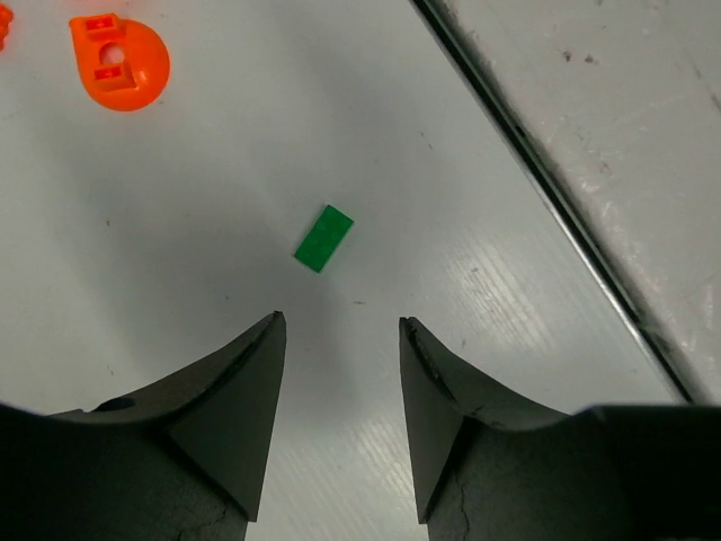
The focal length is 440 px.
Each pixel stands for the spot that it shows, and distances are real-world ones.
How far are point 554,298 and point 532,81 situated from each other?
4.41 inches

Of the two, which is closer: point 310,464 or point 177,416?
point 177,416

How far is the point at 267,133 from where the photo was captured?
228 millimetres

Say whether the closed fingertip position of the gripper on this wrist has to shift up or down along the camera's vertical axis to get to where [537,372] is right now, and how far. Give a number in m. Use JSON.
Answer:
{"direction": "down", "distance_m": 0.035}

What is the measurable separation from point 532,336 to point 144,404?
201mm

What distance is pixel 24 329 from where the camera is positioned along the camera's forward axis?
0.230 metres

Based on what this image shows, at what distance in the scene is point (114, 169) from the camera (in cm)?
22.8

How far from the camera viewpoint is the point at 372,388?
23.1 centimetres

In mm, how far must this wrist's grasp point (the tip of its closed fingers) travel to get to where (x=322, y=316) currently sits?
82

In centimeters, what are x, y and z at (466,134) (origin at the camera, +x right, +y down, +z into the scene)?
(5.6, -7.2, 22.8)

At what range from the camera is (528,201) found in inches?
9.02

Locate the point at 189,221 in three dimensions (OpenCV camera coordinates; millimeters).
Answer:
(-88, -27, 229)

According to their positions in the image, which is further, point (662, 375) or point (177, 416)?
point (662, 375)

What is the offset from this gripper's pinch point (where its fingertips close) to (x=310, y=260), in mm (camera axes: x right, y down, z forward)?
(-19, -24, 76)

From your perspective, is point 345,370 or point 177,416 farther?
point 345,370

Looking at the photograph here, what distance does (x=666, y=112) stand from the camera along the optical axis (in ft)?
0.735

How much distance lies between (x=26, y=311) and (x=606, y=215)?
12.07 inches

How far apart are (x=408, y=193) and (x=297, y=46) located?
95mm

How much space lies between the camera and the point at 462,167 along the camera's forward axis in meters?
0.229

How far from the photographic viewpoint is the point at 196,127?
0.228m

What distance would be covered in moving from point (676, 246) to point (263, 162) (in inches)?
8.59

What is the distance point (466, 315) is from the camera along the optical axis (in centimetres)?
23.0

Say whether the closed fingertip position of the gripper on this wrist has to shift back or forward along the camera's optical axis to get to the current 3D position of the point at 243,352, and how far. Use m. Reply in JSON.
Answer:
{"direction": "back", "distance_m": 0.042}

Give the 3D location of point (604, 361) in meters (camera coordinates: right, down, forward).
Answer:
(0.130, 0.046, 0.231)
